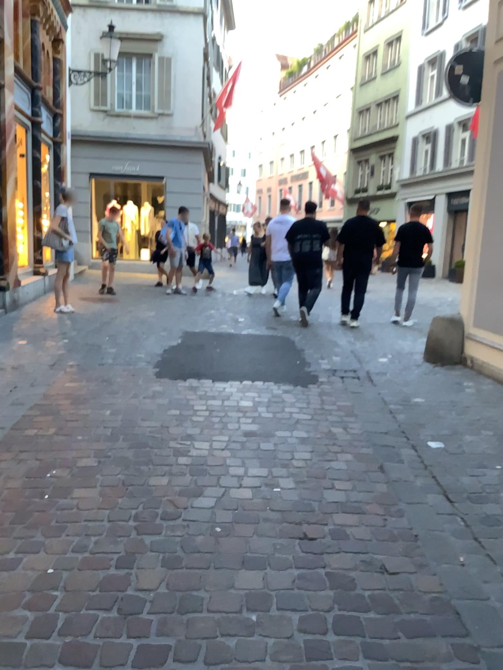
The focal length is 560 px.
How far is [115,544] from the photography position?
85.7 inches

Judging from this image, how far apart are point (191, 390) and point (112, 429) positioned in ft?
3.17

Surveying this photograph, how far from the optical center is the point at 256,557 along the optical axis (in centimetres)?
212

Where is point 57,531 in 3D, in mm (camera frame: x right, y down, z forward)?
(-779, 823, 2264)

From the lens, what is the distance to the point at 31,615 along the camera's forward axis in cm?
177

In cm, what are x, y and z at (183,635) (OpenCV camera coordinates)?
(-20, 94, 171)

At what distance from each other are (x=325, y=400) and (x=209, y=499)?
1809 mm

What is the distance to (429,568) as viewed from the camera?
7.00 ft

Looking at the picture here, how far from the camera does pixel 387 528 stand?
7.89 ft

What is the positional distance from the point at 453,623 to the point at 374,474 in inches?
44.6

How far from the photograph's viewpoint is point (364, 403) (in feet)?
13.7

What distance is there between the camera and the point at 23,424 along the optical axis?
11.5ft

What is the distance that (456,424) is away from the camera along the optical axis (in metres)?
3.77

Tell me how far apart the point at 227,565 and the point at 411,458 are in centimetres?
151

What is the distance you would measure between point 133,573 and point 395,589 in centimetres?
93

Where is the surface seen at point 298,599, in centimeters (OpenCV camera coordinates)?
(16, 92, 189)

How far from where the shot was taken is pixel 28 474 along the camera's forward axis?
2.79 meters

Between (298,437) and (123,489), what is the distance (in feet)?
3.92
